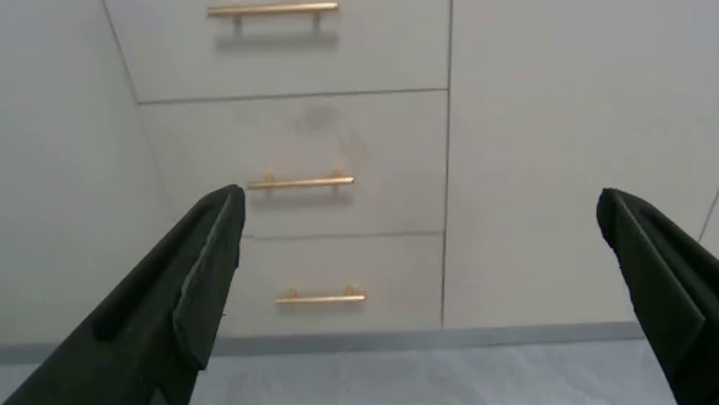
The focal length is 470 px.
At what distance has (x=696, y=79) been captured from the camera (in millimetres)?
600

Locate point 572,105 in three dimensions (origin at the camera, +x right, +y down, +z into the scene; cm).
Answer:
(28.5, -12.8, 61.3)

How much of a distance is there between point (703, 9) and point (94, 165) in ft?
2.705

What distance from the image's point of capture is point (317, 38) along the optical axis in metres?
0.571

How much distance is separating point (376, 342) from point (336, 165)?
0.425 m

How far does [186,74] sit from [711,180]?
76.6 cm

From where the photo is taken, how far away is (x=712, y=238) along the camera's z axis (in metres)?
0.746

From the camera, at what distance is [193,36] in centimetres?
57.9

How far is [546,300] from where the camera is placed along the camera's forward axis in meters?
0.802

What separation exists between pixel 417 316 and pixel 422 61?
1.470 ft

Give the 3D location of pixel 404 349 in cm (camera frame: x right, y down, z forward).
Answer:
(9.0, 29.3, 92.5)

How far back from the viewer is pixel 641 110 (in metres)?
0.618

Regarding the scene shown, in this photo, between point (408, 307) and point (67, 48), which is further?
point (408, 307)

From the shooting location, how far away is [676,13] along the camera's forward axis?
1.813 ft

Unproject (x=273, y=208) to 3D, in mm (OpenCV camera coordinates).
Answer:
(-126, 10, 706)

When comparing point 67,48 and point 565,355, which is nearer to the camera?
point 67,48

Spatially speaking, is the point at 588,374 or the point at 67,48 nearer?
the point at 67,48

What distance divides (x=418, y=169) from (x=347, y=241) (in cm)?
16.4

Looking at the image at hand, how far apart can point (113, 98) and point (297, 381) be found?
1.938ft

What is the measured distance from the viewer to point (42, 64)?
0.607 m

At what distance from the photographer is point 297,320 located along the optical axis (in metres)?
0.838
